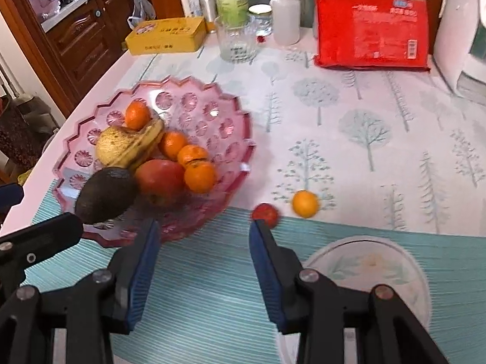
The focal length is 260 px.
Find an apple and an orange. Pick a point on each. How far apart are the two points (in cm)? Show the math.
Apple: at (158, 178), depth ≈ 30.4 cm
Orange: at (199, 174), depth ≈ 30.3 cm
Gap in the image plane ≈ 4.8 cm
Depth gap = 30.4 - 30.3 = 0.1 cm
Straight-line distance = sqrt(gap in the image plane^2 + depth gap^2) = sqrt(4.8^2 + 0.1^2) = 4.8 cm
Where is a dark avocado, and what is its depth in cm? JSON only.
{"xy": [111, 190], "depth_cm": 27.9}
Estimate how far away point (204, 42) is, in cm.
59.8
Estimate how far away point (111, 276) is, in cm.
7.7
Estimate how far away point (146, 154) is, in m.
0.33
